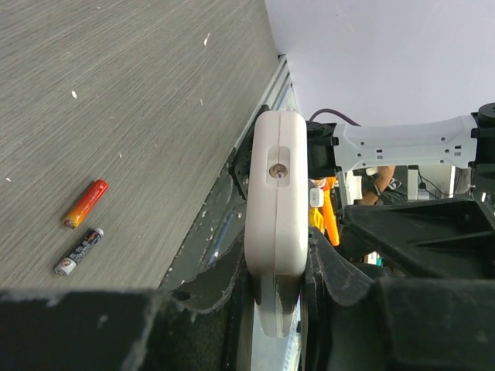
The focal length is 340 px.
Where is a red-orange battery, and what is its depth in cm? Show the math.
Location: (98, 188)
Endpoints: (68, 226), (104, 181)
Span in pixels = √((104 - 68)² + (226 - 181)²) = 58 px
Actual span ≈ 4.4 cm
Distance = focal length × actual span / span in pixels = 340 × 4.4 / 58 = 25.8 cm
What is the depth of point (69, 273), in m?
0.236
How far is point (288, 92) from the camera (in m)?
0.798
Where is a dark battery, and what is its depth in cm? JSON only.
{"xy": [93, 235], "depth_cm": 25.7}
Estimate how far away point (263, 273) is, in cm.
9.3
